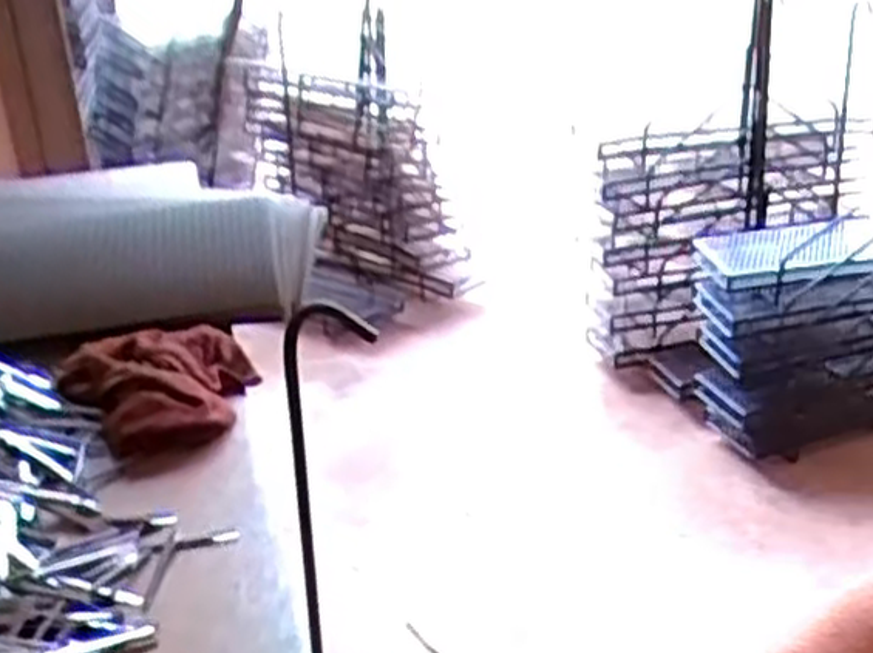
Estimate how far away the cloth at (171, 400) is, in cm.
82.9
